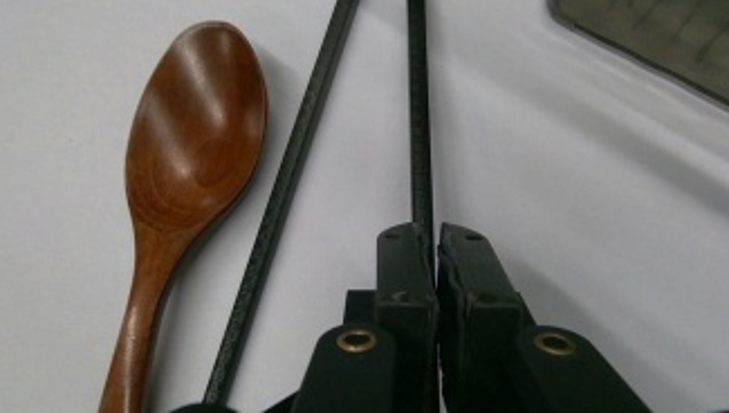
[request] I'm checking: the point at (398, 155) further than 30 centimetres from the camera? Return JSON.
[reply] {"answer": false}
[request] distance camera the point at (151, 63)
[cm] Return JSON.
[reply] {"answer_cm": 17.2}
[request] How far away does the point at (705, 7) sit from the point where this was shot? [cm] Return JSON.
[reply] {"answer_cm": 11.8}
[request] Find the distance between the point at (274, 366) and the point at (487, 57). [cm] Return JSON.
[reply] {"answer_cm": 11.0}
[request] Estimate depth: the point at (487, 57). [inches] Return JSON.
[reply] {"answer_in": 6.0}
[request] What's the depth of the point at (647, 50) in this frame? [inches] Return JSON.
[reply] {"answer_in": 5.4}
